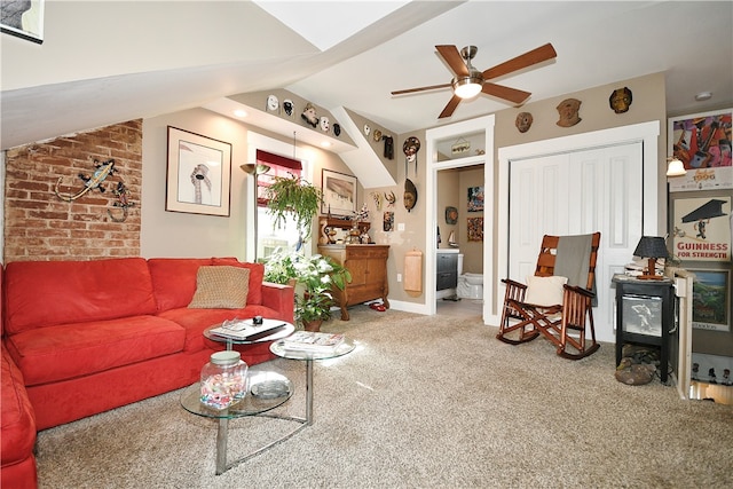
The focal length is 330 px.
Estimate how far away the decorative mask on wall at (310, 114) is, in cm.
397.7
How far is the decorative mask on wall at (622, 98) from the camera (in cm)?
336.3
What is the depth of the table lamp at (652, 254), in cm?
258.2
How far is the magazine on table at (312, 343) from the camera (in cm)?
178.4
